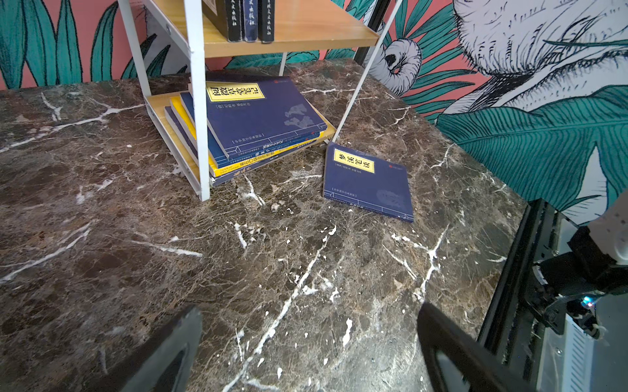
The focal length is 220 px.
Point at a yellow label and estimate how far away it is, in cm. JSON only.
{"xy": [354, 160], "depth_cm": 46.7}
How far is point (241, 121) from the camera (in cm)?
32.5
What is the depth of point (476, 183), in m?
0.580
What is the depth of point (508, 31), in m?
0.562
